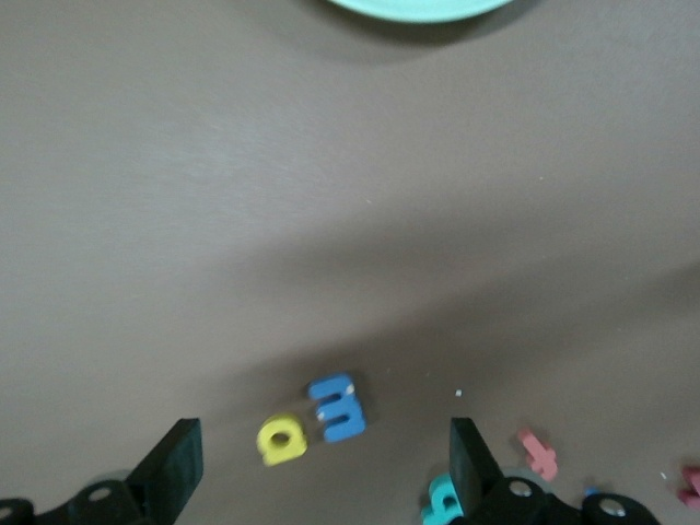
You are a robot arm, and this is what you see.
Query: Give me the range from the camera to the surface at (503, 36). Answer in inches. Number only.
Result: 9.0
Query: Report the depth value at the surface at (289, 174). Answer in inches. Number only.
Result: 9.1
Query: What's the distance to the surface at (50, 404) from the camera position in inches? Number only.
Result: 9.3
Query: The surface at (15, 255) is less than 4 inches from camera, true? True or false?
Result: false
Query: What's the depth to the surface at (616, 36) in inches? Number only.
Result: 9.2
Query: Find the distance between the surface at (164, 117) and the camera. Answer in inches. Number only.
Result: 8.7
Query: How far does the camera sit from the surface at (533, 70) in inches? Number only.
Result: 9.1
